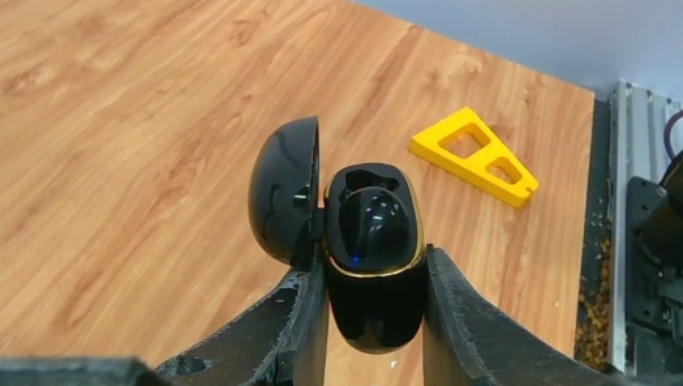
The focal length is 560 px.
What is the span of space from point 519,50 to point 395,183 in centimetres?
72.3

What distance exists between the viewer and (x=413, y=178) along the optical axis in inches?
21.89

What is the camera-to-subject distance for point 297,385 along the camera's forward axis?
0.268 feet

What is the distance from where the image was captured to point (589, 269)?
53.5 centimetres

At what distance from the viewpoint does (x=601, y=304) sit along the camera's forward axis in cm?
51.0

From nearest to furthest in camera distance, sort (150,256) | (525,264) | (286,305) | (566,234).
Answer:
(286,305) → (150,256) → (525,264) → (566,234)

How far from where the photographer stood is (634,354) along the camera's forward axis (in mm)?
459

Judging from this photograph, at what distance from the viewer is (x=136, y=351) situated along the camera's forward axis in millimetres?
395

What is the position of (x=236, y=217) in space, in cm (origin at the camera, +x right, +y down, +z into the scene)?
(-8.8, 2.0, 48.8)

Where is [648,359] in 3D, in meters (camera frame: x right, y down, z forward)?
(0.260, 0.141, 0.456)

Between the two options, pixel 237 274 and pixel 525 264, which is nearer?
pixel 237 274

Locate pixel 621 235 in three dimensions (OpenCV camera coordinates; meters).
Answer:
(0.282, 0.043, 0.547)

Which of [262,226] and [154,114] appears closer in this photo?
[262,226]

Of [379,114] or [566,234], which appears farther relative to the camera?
[379,114]

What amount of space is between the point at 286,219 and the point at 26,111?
0.50 metres

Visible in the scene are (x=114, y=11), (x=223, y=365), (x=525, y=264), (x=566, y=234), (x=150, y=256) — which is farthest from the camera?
(x=114, y=11)

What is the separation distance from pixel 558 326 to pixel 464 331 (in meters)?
0.42

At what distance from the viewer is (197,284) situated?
0.44 metres

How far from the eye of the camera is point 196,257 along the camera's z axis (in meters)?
0.45

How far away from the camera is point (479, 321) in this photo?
95mm

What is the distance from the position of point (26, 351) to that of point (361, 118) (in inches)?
14.48

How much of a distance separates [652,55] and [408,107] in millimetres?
360

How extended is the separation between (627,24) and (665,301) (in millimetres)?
393
